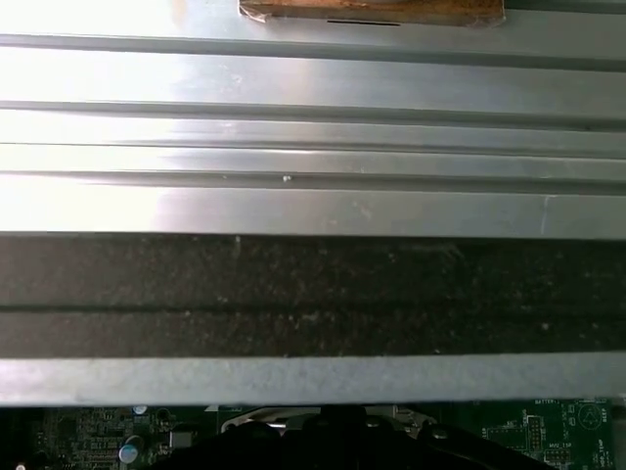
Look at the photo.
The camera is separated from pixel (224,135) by 225 millimetres.
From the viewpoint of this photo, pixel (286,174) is 226 millimetres away.
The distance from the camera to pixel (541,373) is 44 millimetres.
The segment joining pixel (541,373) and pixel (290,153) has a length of 199 millimetres.
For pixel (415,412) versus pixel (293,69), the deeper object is pixel (293,69).
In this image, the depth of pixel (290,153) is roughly 227 millimetres.
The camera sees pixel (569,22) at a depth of 245 millimetres.
